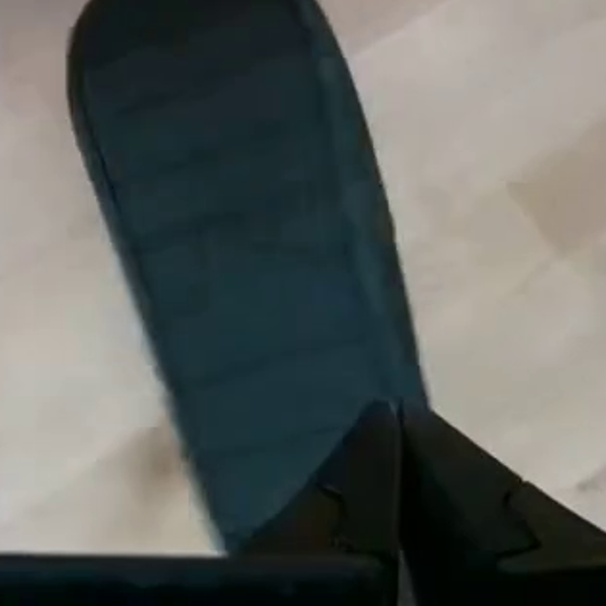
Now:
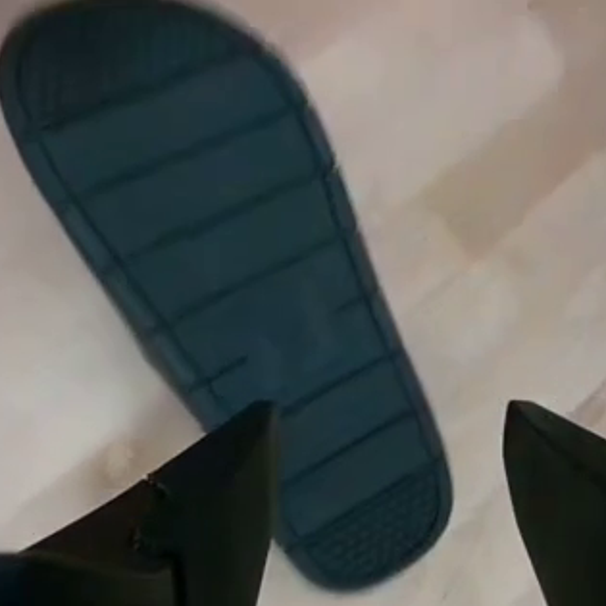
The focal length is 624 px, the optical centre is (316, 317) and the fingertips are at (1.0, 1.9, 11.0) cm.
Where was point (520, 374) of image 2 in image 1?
[595, 381]
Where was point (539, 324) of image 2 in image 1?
out of view
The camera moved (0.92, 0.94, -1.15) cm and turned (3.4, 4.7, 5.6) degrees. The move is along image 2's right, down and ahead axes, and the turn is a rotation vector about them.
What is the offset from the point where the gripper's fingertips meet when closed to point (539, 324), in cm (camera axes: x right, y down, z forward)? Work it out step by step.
Same point in image 1: out of view, so can't triangulate
Estimated depth ≈ 33.4 cm
Right of the camera = (x − centre x) × depth ÷ focal length = (539 − 316) × 33.4 ÷ 624 = 11.9 cm
Down from the camera = (y − centre y) × depth ÷ focal length = (324 − 317) × 33.4 ÷ 624 = 0.4 cm
From the fingertips = (right, down, depth) − fingertips = (11.9, 0.4, 33.4) − (1.0, 1.9, 11.0) = (10.9, -1.5, 22.4) cm
Between the fingers? no
